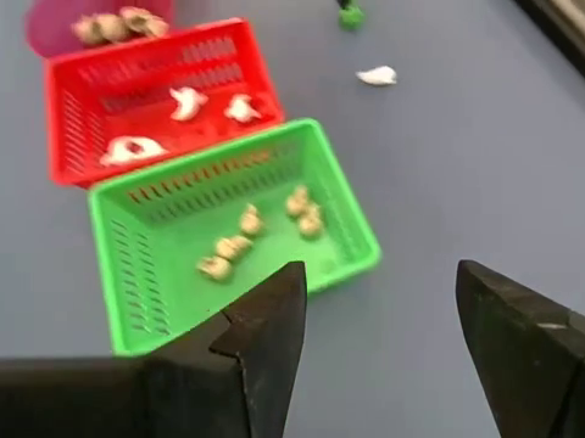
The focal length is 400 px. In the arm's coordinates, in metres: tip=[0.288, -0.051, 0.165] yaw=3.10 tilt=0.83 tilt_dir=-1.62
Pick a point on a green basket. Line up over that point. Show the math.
Green basket: pixel (166, 208)
Spot straight below the gripper: (360, 364)
Offset right in the image ≈ -0.136 m
Offset up in the image ≈ 0.098 m
Image right, in the arm's axes = (cos(yaw), sin(yaw)) = (cos(3.10), sin(3.10)) = (-0.999, 0.042)
Image up, in the arm's axes = (-sin(yaw), cos(yaw)) = (-0.042, -0.999)
Move = offset right × image right + offset up × image up = -0.136 × (-0.999, 0.042) + 0.098 × (-0.042, -0.999) = (0.132, -0.104) m
New position = tip + move = (0.288, -0.051) + (0.132, -0.104) = (0.420, -0.155) m
Distance to move = √(0.132² + (-0.104)²) = 0.168 m
Lined up before moving (within 0.02 m)? 0.168 ≥ 0.02, so no
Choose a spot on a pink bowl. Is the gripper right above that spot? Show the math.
Pink bowl: pixel (62, 44)
Spot straight below the gripper: (360, 364)
Offset right in the image ≈ -0.260 m
Offset up in the image ≈ 0.260 m
Image right, in the arm's axes = (cos(yaw), sin(yaw)) = (cos(3.10), sin(3.10)) = (-0.999, 0.042)
Image up, in the arm's axes = (-sin(yaw), cos(yaw)) = (-0.042, -0.999)
Move = offset right × image right + offset up × image up = -0.260 × (-0.999, 0.042) + 0.260 × (-0.042, -0.999) = (0.249, -0.271) m
New position = tip + move = (0.288, -0.051) + (0.249, -0.271) = (0.537, -0.322) m
Distance to move = √(0.249² + (-0.271)²) = 0.368 m
Lined up (within 0.02 m)? 0.368 ≥ 0.02, so no
